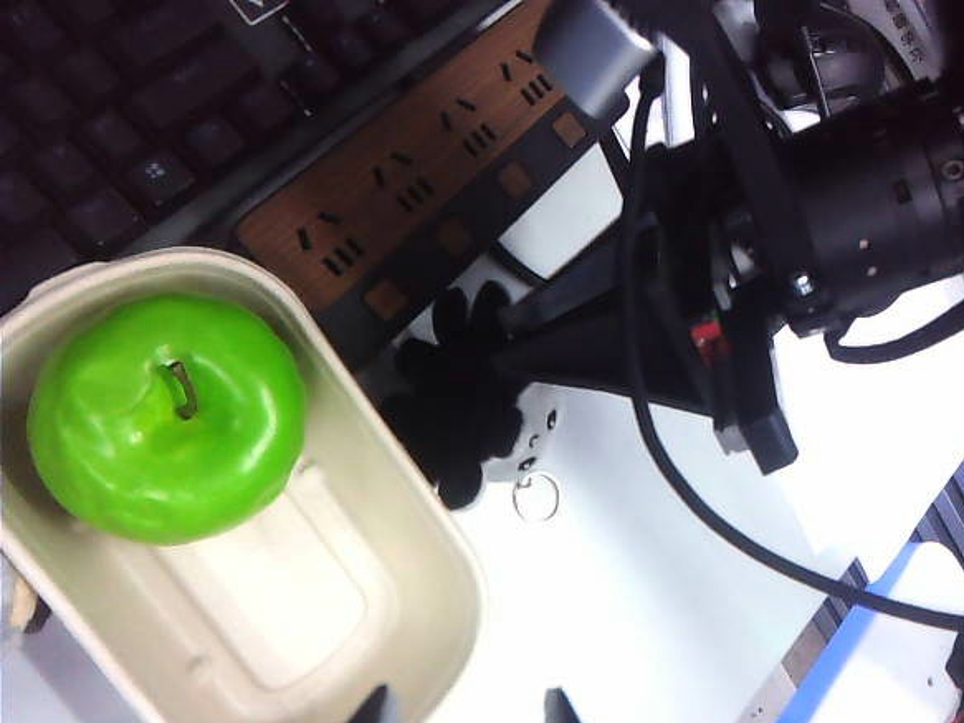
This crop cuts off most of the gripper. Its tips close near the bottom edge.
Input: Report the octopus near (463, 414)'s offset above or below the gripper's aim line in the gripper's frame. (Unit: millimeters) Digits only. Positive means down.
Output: 69
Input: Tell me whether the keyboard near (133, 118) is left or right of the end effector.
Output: left
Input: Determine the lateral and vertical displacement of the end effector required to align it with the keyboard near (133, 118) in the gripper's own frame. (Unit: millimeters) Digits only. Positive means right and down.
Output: [-130, -39]
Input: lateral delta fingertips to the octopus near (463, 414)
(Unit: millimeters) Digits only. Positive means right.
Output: -24
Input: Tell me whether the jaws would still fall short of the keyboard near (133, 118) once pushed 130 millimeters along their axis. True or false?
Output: True.
